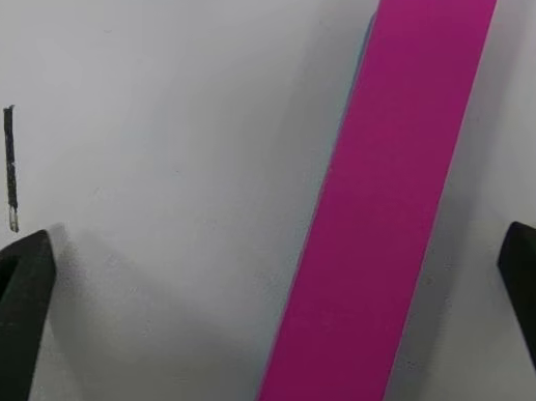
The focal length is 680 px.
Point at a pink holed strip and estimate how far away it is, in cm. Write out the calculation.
Pixel: (341, 326)
Edges: (299, 268), (410, 302)
Apparent size = √((410 - 299)² + (302 - 268)²) = 116 px
True size ≈ 1.9 cm
Depth = focal length · true size / apparent size = 680 · 1.9 / 116 = 11.1 cm
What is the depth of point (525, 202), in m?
0.127
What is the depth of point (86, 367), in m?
0.126
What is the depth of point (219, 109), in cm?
13.1
